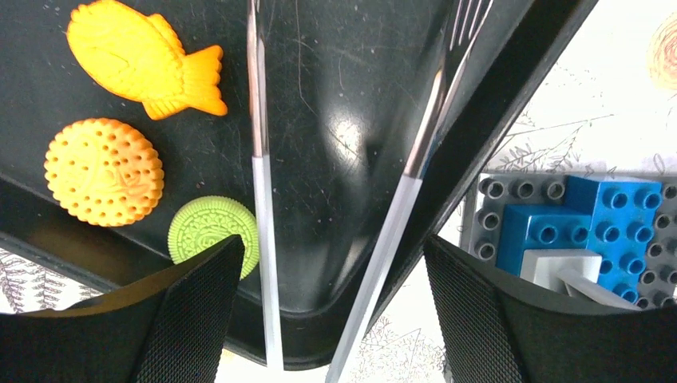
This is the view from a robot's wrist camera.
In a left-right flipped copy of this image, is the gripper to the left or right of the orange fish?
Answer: Left.
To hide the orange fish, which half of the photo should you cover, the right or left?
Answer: Left.
